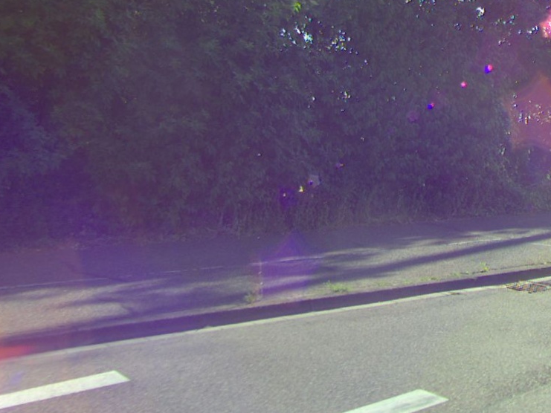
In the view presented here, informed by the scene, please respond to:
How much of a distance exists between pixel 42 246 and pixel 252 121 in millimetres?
3028

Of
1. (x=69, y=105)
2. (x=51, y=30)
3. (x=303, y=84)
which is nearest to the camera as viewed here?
(x=51, y=30)

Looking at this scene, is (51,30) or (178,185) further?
(178,185)

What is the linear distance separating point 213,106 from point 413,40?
3.79 m

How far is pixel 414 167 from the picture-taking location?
12.2 metres

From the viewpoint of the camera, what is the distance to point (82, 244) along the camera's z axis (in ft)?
30.5

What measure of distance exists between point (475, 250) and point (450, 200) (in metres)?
3.74

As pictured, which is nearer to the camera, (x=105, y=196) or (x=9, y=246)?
(x=9, y=246)

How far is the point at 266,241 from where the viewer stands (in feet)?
31.2

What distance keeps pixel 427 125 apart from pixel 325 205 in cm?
224

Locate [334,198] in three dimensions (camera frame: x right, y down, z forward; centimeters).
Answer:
(92, -12, 1143)

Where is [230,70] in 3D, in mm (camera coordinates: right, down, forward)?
(-580, -1720, 9667)

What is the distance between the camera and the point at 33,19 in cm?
885

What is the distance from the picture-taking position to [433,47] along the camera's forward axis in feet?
39.3

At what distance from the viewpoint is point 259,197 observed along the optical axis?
432 inches

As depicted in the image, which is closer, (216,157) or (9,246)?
(9,246)

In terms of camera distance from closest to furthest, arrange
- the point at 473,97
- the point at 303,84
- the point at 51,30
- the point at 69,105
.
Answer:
the point at 51,30 → the point at 69,105 → the point at 303,84 → the point at 473,97

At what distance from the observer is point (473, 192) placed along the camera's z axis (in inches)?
525

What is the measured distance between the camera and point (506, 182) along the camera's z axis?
13.7m

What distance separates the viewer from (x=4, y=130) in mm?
8966

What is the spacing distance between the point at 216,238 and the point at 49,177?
225cm

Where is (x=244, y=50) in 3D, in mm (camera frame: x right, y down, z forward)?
(-407, -1972, 9635)

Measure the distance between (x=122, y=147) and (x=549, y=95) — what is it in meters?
16.9
